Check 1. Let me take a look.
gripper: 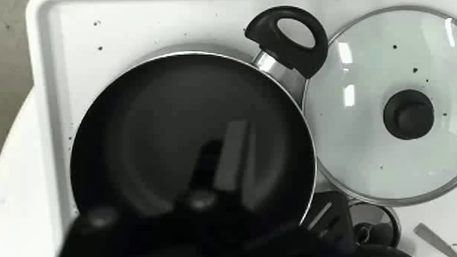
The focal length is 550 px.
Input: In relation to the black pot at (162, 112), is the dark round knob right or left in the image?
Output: Right.
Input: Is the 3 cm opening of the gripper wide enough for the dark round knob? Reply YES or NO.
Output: NO.
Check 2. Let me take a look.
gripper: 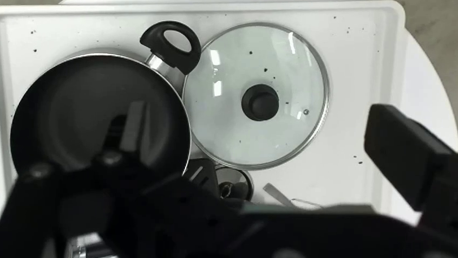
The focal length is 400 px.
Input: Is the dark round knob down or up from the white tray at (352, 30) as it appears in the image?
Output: Down.
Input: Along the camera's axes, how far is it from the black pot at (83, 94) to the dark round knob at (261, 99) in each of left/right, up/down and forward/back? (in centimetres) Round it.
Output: 29 cm right, 1 cm down and 1 cm back.
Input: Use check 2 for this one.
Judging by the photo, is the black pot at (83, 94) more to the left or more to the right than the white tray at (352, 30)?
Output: Left.
